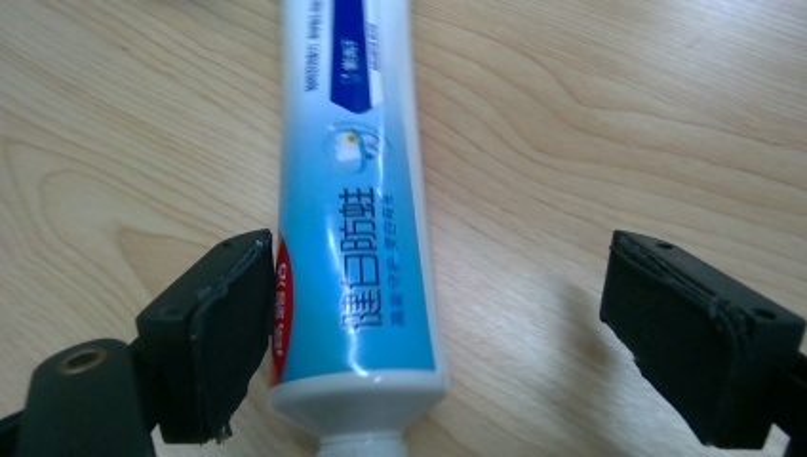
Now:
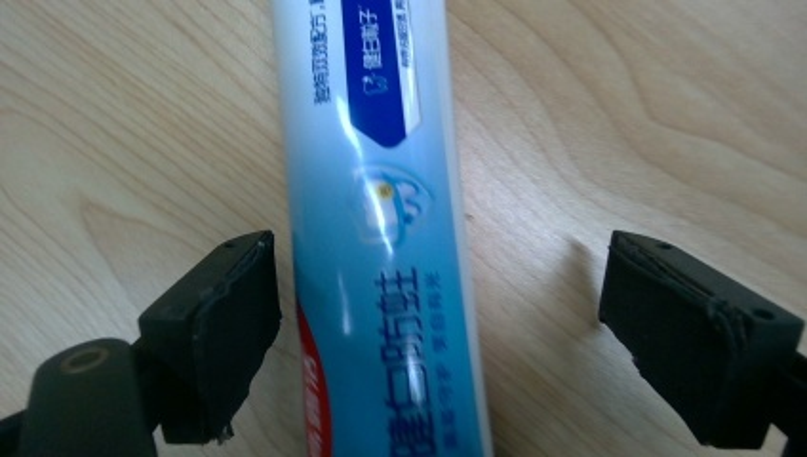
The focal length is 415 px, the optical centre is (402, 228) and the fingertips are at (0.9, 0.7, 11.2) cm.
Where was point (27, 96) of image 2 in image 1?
[82, 158]
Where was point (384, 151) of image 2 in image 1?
[354, 115]
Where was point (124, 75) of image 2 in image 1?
[159, 133]
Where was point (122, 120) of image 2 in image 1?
[157, 164]
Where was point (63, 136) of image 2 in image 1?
[108, 182]
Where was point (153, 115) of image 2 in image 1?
[181, 157]
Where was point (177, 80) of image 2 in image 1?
[201, 130]
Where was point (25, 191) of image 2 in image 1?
[71, 227]
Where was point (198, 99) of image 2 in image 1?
[218, 141]
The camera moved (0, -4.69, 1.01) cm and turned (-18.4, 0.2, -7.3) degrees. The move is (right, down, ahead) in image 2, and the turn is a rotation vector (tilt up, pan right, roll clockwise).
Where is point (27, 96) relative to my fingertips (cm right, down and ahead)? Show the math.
Same point in image 1: (82, 158)
Lens distortion: small
Without the rotation = (82, 158) rotated by (18.4, -0.2, 7.3) degrees = (58, -41)
Shift in y = -41 − 96 = -137 px
Pixels from centre = -41 − 228 = -269 px
Depth = (focal length × move down − pixels from centre × move ahead) ÷ shift = (415 × (-4.69) − (-269) × 1.01) ÷ (-137) = (-1946.35 − (-271.69)) ÷ (-137) = -1674.66 ÷ (-137) = 12.2 cm
Right of the camera = (x − centre x) × depth ÷ focal length = (27 − 402) × 12.2 ÷ 415 = -11.0 cm
Down from the camera = (y − centre y) × depth ÷ focal length = (96 − 228) × 12.2 ÷ 415 = -3.9 cm
Offset = (right, down, depth) − fingertips = (-11.0, -3.9, 12.2) − (0.9, 0.7, 11.2) = (-11.9, -4.6, 1.0) cm
Is that point where the fingertips would close? no
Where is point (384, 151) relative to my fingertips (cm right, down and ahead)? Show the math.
Same point in image 1: (354, 115)
Lens distortion: small
Without the rotation = (354, 115) rotated by (18.4, -0.2, 7.3) degrees = (371, -54)
Shift in y = -54 − 151 = -205 px
Pixels from centre = -54 − 228 = -282 px
Depth = (focal length × move down − pixels from centre × move ahead) ÷ shift = (415 × (-4.69) − (-282) × 1.01) ÷ (-205) = (-1946.35 − (-284.82)) ÷ (-205) = -1661.53 ÷ (-205) = 8.1 cm
Right of the camera = (x − centre x) × depth ÷ focal length = (384 − 402) × 8.1 ÷ 415 = -0.4 cm
Down from the camera = (y − centre y) × depth ÷ focal length = (151 − 228) × 8.1 ÷ 415 = -1.5 cm
Offset = (right, down, depth) − fingertips = (-0.4, -1.5, 8.1) − (0.9, 0.7, 11.2) = (-1.3, -2.2, -3.1) cm
Is that point where the fingertips would close? no
